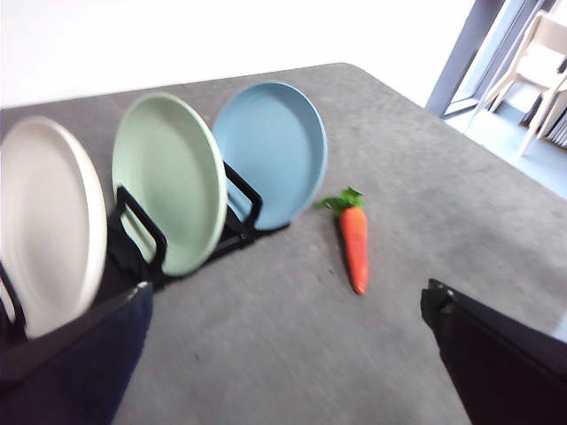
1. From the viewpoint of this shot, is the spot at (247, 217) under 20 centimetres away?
no
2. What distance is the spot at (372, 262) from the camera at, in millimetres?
595 millimetres
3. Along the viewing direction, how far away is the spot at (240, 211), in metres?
0.560 metres
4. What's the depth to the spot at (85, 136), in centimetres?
64.7 centimetres
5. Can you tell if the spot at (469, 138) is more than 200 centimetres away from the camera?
no
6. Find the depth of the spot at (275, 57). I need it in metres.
0.988 metres
